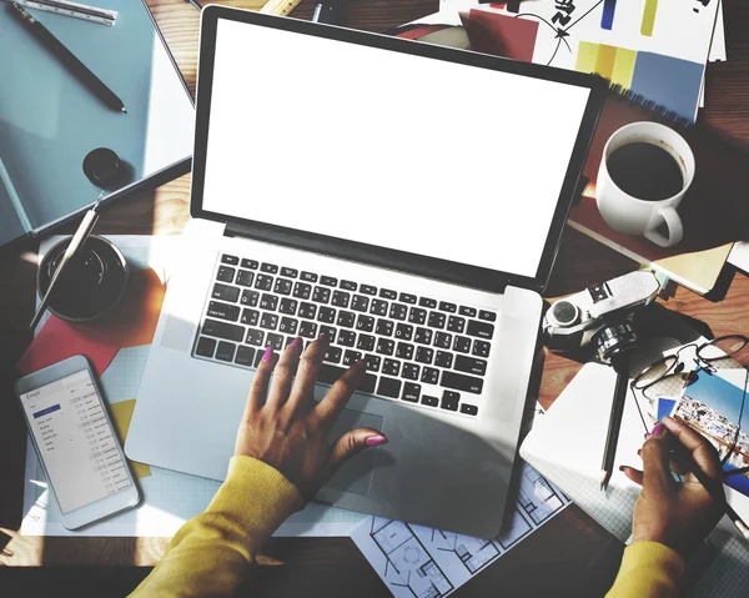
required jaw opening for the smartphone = 7 cm
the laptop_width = 33 cm
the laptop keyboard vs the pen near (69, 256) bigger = The laptop keyboard
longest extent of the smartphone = 15 cm
